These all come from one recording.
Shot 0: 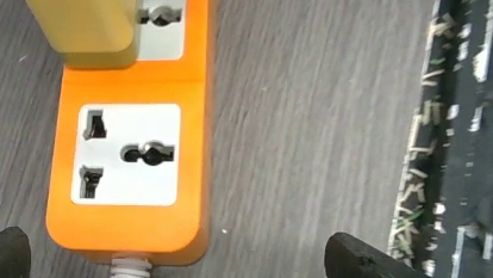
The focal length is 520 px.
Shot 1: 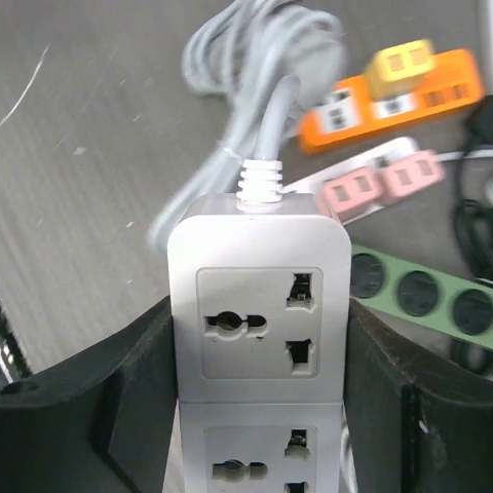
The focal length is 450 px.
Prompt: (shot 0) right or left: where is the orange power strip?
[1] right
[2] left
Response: [2] left

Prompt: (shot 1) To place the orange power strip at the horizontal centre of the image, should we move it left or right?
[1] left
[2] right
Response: [1] left

